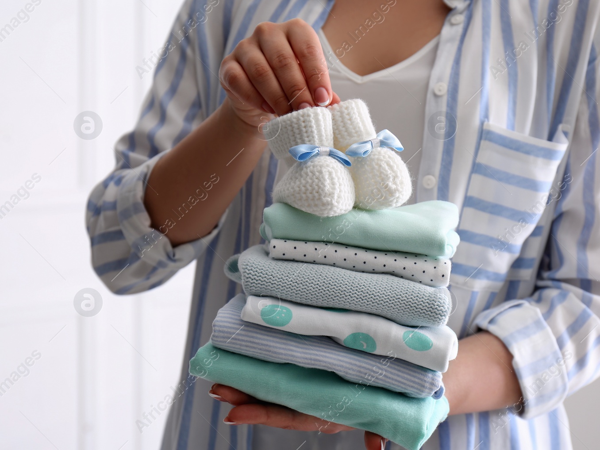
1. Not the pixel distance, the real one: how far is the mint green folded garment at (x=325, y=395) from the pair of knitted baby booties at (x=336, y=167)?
about 0.214 m
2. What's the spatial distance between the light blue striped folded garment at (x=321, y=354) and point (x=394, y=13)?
about 0.489 m
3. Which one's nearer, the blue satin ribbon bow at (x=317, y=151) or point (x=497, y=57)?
the blue satin ribbon bow at (x=317, y=151)
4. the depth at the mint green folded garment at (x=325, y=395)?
about 0.617 m
